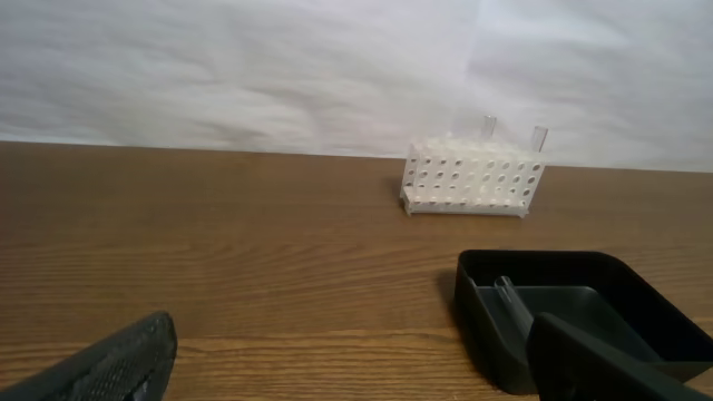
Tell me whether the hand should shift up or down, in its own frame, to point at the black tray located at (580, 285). You'd move down.
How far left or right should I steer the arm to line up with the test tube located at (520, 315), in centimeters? 15.8 centimeters to the right, roughly.
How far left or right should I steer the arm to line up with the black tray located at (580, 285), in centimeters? 24.6 centimeters to the right, roughly.
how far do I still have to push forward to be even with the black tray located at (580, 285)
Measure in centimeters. The black tray located at (580, 285): 24.5 centimeters.
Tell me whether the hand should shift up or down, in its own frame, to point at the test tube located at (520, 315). Move the gripper down.
